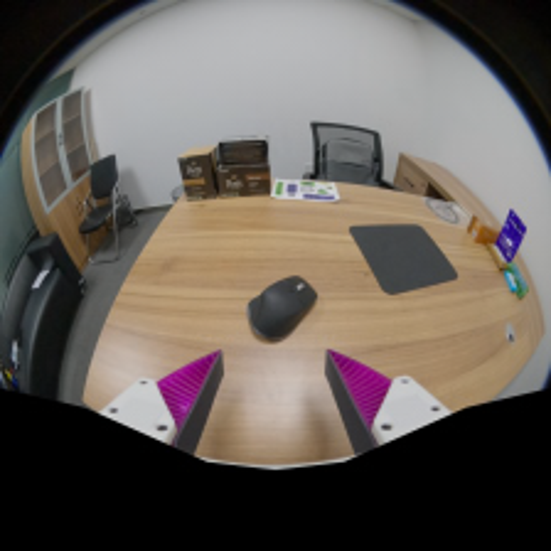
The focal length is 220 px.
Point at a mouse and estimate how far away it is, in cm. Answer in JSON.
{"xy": [271, 313], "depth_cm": 29.4}
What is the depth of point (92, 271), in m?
1.420
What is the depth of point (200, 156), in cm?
48.3
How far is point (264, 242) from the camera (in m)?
0.453
